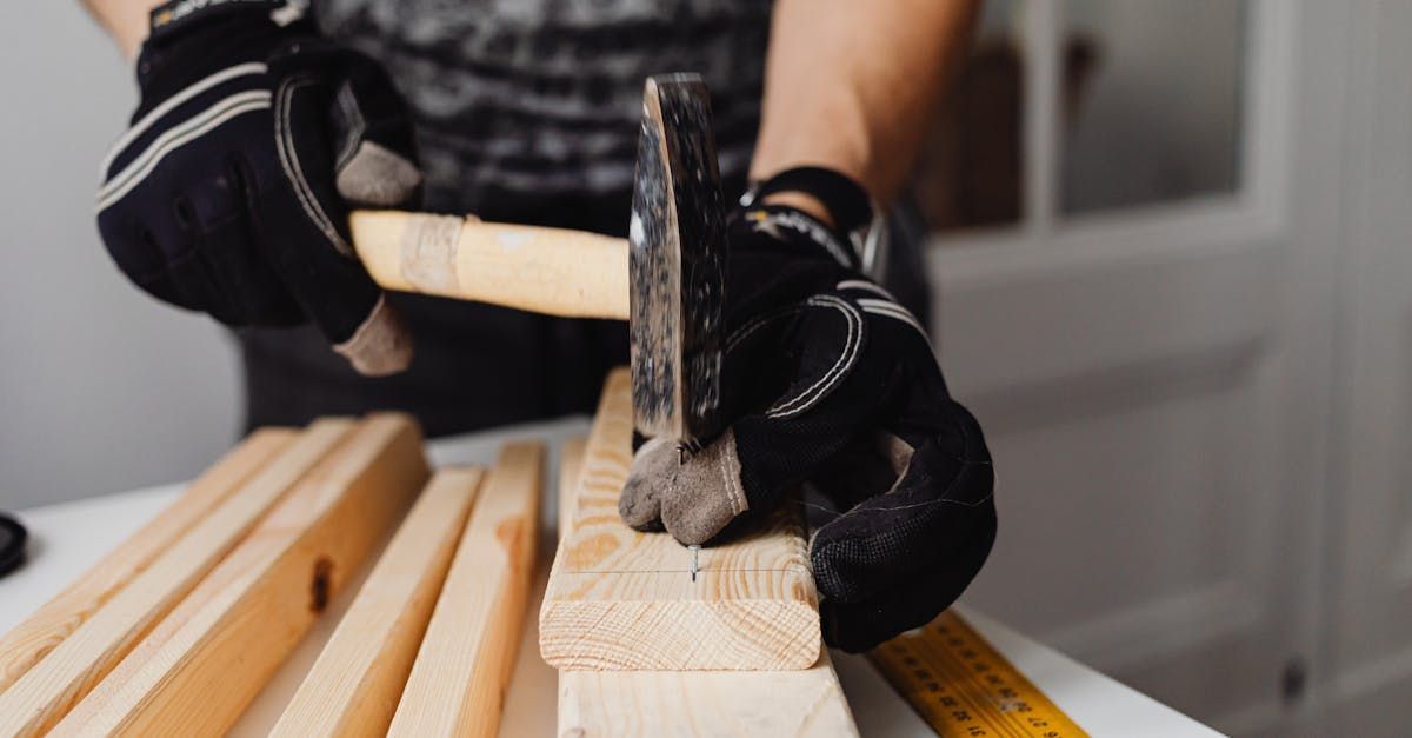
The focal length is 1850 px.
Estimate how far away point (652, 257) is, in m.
0.620
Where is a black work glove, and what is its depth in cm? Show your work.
Location: (832, 427)
Edge pixels: (760, 190), (899, 631)
Size in the image = √((899 − 760)² + (631 − 190)²) = 462 px
True size ≈ 16.8 cm
Distance from the camera = focal length × true size ÷ size in the image = 1850 × 16.8 ÷ 462 = 67.3 cm
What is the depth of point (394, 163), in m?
0.775
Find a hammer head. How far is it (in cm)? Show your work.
Location: (677, 265)
Edge pixels: (677, 75), (683, 443)
Size in the image = √((683 − 677)² + (443 − 75)²) = 368 px
True size ≈ 12.3 cm
Distance from the camera = focal length × true size ÷ size in the image = 1850 × 12.3 ÷ 368 = 61.8 cm
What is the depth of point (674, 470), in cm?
65.5
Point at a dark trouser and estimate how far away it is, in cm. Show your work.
Location: (480, 351)
Edge pixels: (248, 396), (916, 254)
Size in the image = √((916 − 248)² + (396 − 254)²) = 683 px
True size ≈ 39.4 cm
Distance from the camera = focal length × true size ÷ size in the image = 1850 × 39.4 ÷ 683 = 106.7 cm
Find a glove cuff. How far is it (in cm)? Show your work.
Location: (820, 190)
Edge pixels: (753, 184), (871, 206)
Size in the image = √((871 − 753)² + (206 − 184)²) = 120 px
True size ≈ 5.3 cm
Distance from the camera = focal length × true size ÷ size in the image = 1850 × 5.3 ÷ 120 = 81.7 cm
